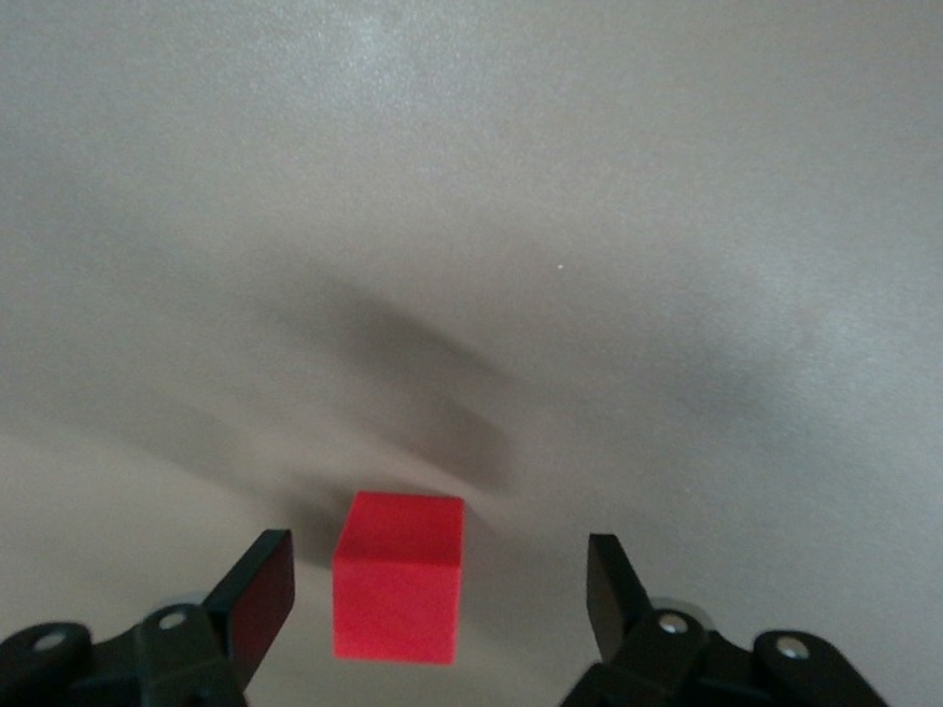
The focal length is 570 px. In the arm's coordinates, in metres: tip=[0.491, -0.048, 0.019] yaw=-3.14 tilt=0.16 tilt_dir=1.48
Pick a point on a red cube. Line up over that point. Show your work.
Red cube: pixel (397, 597)
Where the gripper would land: (440, 575)
Offset right in the picture ≈ -0.010 m
Offset up in the picture ≈ 0.003 m
Picture right, in the arm's axes = (cos(yaw), sin(yaw)) = (cos(-3.14), sin(-3.14)) = (-1.000, -0.002)
Picture up, in the arm's axes = (-sin(yaw), cos(yaw)) = (0.002, -1.000)
Move = offset right · picture right + offset up · picture up = -0.010 · (-1.000, -0.002) + 0.003 · (0.002, -1.000) = (0.010, -0.003) m
Goal = tip + move = (0.491, -0.048) + (0.010, -0.003) = (0.501, -0.051) m
Distance to move = √(0.010² + (-0.003)²) = 0.010 m
Lined up already (within 0.02 m)? 0.010 < 0.02, so yes
